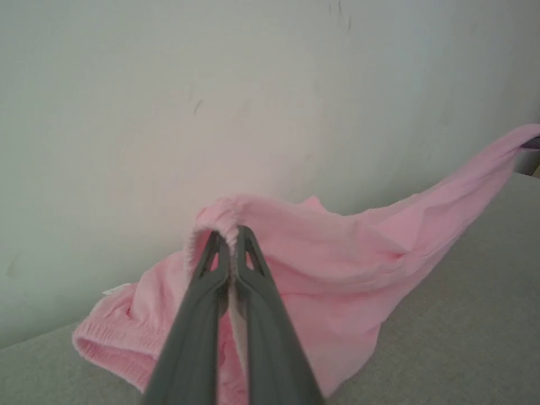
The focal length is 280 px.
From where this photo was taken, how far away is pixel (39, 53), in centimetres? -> Around 18.0 centimetres
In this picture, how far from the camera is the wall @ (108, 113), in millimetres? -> Around 225 millimetres
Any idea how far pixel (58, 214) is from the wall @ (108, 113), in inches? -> Around 4.5 inches
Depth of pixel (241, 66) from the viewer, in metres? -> Around 0.264 metres
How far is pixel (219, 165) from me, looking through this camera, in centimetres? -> Around 31.3 centimetres
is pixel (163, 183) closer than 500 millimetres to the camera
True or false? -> True
